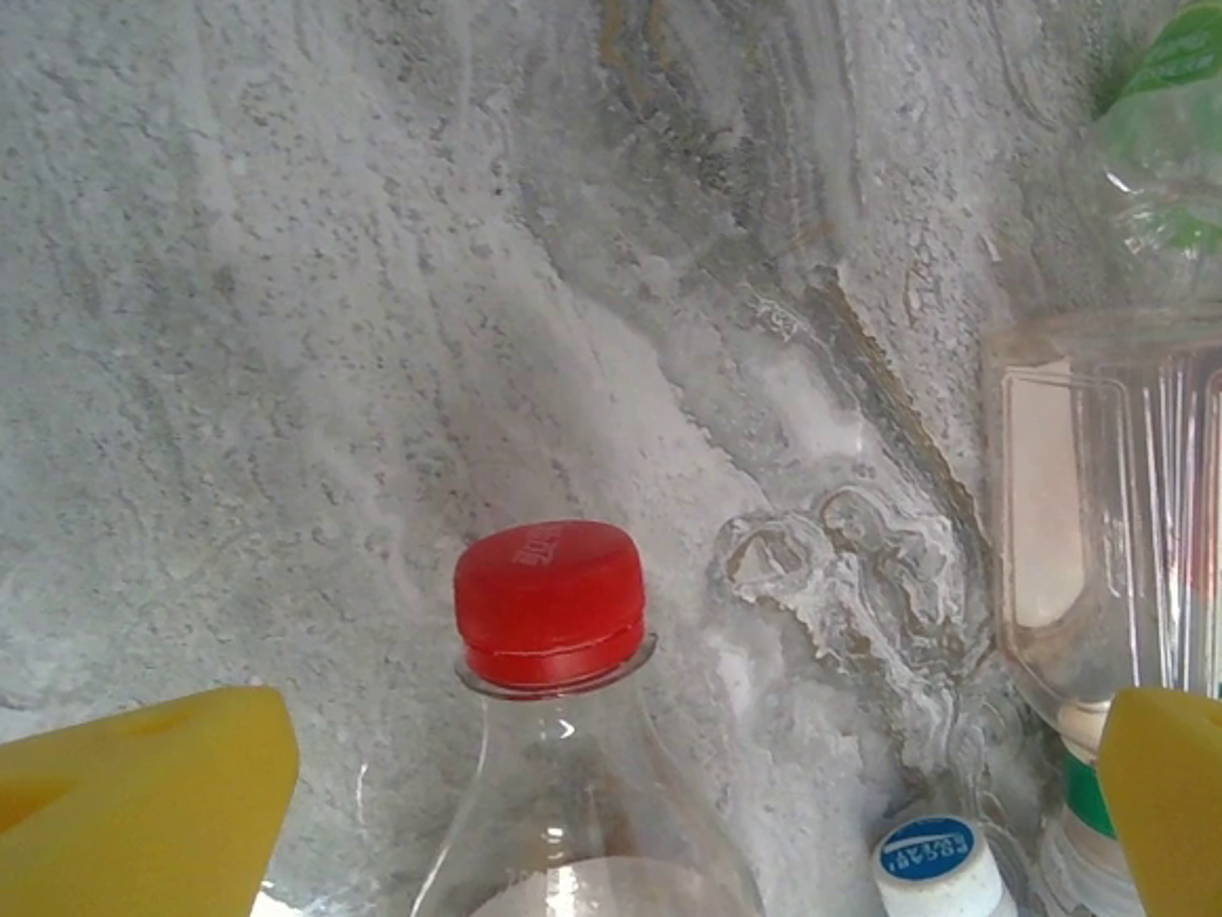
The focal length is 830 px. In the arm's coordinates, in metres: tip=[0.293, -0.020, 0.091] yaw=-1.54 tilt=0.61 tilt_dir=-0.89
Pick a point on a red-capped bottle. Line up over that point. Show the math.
Red-capped bottle: at (550, 600)
Where the gripper would land: (584, 642)
Offset right in the picture: about -0.005 m
Offset up in the picture: about 0.007 m
Picture right, in the arm's axes = (cos(yaw), sin(yaw)) = (cos(-1.54), sin(-1.54)) = (0.031, -1.000)
Picture up, in the arm's axes = (-sin(yaw), cos(yaw)) = (1.000, 0.031)
Move = offset right * picture right + offset up * picture up = -0.005 * (0.031, -1.000) + 0.007 * (1.000, 0.031) = (0.007, 0.005) m
New position = tip + move = (0.293, -0.020) + (0.007, 0.005) = (0.300, -0.015) m
Distance to move = sqrt(0.007^2 + 0.005^2) = 0.009 m
Lined up already (within 0.02 m)? 0.009 < 0.02, so yes
